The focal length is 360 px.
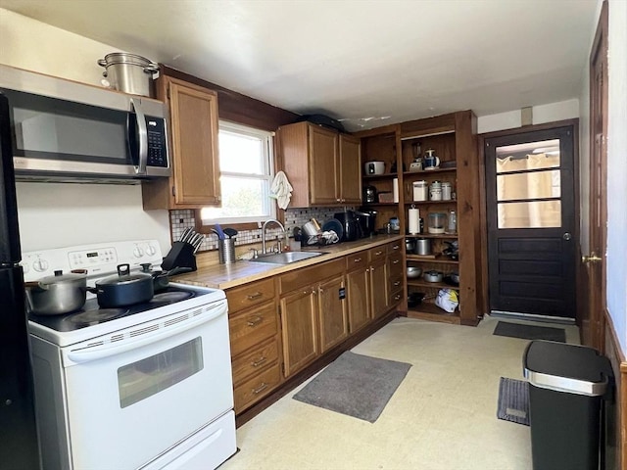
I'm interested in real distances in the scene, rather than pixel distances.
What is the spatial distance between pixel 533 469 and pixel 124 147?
244 cm

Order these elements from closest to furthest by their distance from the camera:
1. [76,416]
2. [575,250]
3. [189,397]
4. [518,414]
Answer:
[76,416]
[189,397]
[518,414]
[575,250]

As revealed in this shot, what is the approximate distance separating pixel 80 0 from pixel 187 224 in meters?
1.34

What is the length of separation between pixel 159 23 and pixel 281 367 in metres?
2.10

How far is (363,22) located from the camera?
6.16 ft

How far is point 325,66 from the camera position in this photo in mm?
2414

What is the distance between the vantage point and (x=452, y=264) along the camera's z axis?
418 centimetres

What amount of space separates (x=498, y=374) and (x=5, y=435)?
281cm

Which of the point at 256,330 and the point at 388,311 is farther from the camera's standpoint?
the point at 388,311

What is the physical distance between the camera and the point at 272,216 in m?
3.32

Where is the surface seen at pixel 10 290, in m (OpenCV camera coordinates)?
(-0.94, 0.17, 1.12)

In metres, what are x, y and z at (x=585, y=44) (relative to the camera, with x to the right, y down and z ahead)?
(1.69, -1.19, 2.24)

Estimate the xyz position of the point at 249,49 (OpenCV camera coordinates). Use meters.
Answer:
(-0.38, -1.10, 2.12)

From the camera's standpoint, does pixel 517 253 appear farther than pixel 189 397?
Yes

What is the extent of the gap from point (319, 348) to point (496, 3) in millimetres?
2384

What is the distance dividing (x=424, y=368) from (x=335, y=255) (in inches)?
43.9

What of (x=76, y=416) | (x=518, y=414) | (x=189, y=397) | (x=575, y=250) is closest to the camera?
(x=76, y=416)

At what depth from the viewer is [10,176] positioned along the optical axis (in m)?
1.13

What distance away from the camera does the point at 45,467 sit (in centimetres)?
140

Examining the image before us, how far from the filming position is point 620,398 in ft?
3.81

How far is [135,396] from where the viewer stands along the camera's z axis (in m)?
1.47

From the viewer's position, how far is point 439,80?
278cm

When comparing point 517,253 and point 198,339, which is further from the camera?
point 517,253
